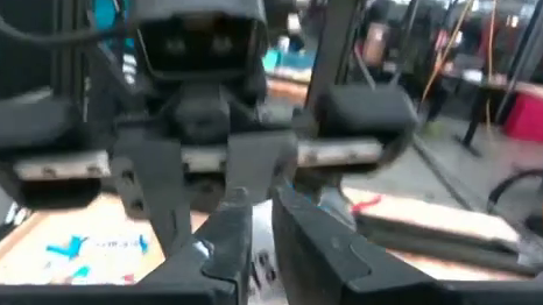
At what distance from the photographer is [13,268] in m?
0.381

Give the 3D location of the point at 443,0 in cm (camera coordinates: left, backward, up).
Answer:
(-179.0, -410.3, 159.7)

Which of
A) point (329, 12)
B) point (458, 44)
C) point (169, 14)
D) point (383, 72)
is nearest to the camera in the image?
point (169, 14)

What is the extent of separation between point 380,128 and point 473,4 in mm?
4713

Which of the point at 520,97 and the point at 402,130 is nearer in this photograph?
the point at 402,130

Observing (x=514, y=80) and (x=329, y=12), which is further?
(x=514, y=80)

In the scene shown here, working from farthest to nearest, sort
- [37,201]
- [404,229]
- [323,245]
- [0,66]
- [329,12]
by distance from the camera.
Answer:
[0,66] → [404,229] → [329,12] → [37,201] → [323,245]

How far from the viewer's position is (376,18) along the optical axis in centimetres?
411.7

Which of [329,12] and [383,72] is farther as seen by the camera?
[383,72]

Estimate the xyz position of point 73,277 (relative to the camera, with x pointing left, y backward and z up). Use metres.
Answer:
(0.208, -0.384, -0.132)

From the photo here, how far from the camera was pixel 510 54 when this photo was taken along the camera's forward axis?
427.6 centimetres

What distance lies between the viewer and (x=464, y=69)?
407.6 centimetres

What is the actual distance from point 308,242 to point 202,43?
0.099m

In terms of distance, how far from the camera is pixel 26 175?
159mm

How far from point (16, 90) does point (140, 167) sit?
358.5 centimetres

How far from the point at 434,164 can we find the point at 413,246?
313.1cm

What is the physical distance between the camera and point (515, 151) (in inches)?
167.96

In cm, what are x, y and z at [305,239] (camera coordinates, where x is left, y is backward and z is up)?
(-0.7, -8.1, -1.8)

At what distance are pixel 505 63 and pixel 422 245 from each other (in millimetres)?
4500

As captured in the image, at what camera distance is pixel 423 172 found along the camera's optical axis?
3.261 m

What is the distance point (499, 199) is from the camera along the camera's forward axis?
2.927 metres

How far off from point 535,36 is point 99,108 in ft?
16.269

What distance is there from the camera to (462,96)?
4224 millimetres
